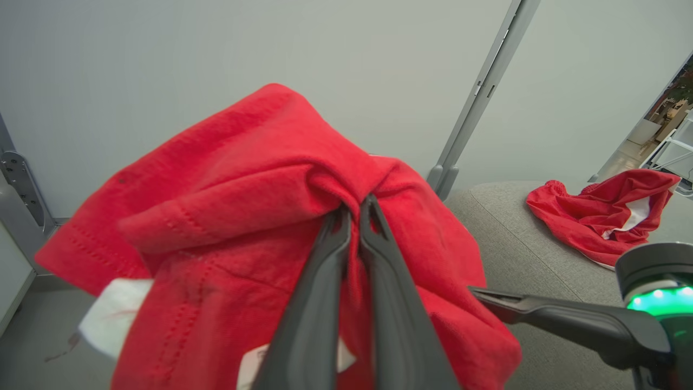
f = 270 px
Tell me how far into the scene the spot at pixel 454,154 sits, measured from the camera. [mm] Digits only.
816
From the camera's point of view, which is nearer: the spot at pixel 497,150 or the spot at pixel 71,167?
spot at pixel 71,167
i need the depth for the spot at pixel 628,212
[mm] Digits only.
385
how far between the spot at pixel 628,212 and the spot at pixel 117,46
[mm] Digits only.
839
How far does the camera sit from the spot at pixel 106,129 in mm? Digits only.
456
